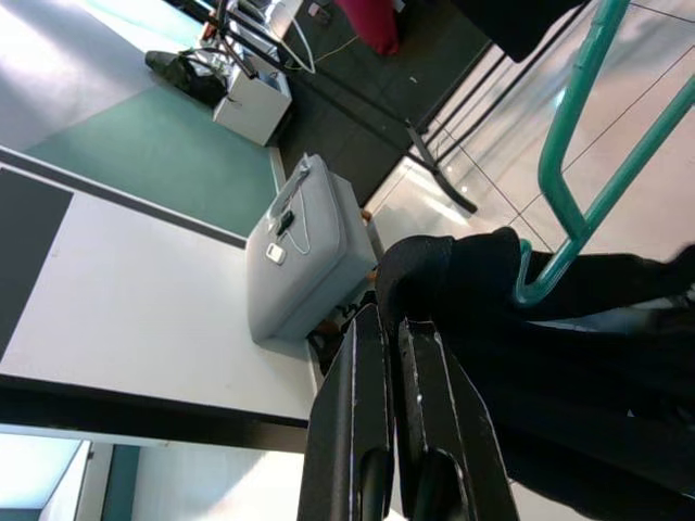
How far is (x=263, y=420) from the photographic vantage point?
1.210 metres

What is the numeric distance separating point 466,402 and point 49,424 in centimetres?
127.3

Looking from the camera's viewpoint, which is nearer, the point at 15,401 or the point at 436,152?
the point at 15,401

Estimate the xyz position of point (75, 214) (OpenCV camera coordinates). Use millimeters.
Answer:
(-869, -138, 1369)

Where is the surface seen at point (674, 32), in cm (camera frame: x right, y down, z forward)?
(74.4, -52.2, 101.1)

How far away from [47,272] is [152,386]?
0.429m

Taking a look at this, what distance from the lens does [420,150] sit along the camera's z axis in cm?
135.6

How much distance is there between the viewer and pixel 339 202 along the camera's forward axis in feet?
4.517

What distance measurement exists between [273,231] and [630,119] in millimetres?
1060

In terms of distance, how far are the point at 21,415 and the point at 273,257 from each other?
74.0 centimetres

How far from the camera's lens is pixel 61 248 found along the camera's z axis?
1252 millimetres

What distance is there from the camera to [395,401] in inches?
3.10

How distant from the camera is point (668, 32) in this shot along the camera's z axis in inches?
40.19

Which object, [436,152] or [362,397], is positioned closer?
[362,397]

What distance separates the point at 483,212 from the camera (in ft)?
4.049

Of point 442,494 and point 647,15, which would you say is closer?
point 442,494

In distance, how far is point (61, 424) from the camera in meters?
1.050

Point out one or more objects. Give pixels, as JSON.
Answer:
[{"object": "bunched cloth", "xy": [467, 277]}]
